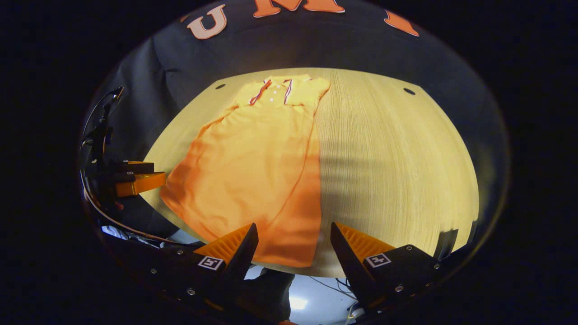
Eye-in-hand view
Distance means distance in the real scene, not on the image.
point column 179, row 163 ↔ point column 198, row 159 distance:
2 in.
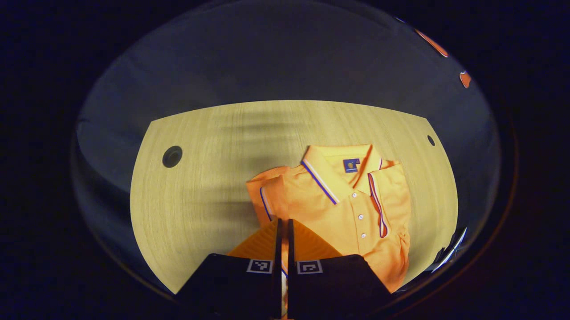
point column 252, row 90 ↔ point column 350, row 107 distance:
10 in.
